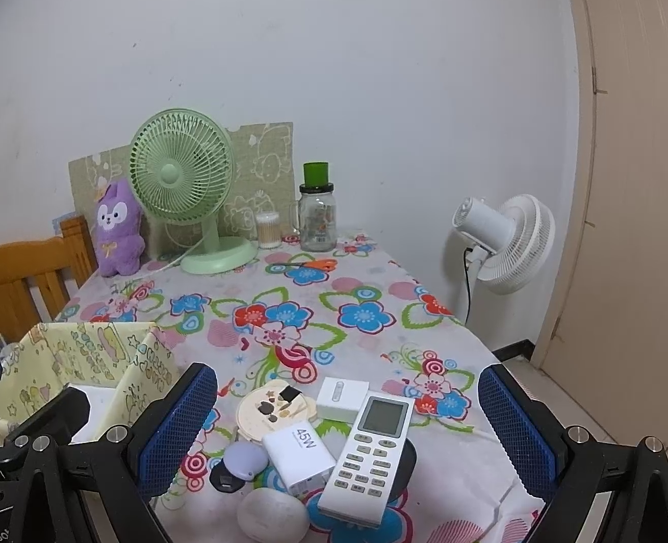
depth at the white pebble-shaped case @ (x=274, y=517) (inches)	6.6
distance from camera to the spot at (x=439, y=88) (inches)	27.8
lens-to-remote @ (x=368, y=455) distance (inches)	7.9
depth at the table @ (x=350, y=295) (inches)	19.6
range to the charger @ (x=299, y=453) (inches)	8.6
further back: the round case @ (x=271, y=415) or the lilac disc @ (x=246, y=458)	round case
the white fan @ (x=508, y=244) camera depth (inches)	28.1
